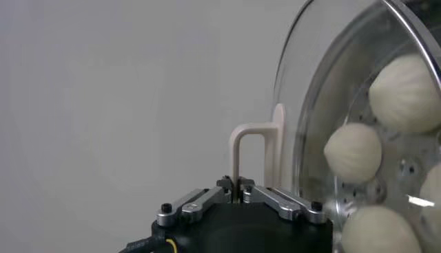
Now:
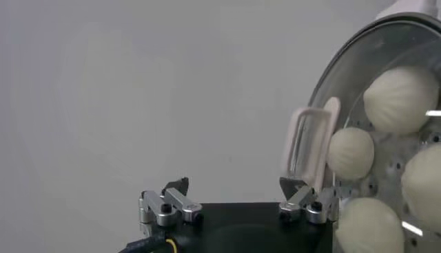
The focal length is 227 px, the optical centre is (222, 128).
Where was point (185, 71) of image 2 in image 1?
[172, 66]
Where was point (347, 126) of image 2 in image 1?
[349, 123]
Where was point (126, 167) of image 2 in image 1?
[115, 171]
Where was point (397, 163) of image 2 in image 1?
[411, 167]
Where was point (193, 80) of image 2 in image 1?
[181, 76]
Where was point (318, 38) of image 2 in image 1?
[315, 24]
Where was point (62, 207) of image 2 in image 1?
[50, 216]
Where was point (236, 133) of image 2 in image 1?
[230, 130]
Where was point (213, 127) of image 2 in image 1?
[205, 125]
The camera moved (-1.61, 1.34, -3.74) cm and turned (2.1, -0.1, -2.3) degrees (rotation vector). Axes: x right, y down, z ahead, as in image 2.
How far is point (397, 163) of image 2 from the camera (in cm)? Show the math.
Match in image 1: (411, 167)
Lens distortion: small
Without the rotation = (411, 167) rotated by (-2.1, 0.1, 2.3) degrees = (411, 183)
Shift in y = 183 − 163 = 20 px
Pixels from centre = 183 − 128 = 55 px
Depth = (focal length × move down − pixels from centre × move ahead) / shift = (227 × 1.34 − 55 × (-3.74)) / 20 = (304.18 − (-205.7)) / 20 = 509.88 / 20 = 25.5 cm
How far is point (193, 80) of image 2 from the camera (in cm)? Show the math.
Match in image 1: (181, 76)
Lens distortion: small
Without the rotation = (181, 76) rotated by (-2.1, 0.1, 2.3) degrees = (184, 83)
Shift in x = 184 − 193 = -9 px, too small to triangulate
Depth by eye ≈ 56.7 cm
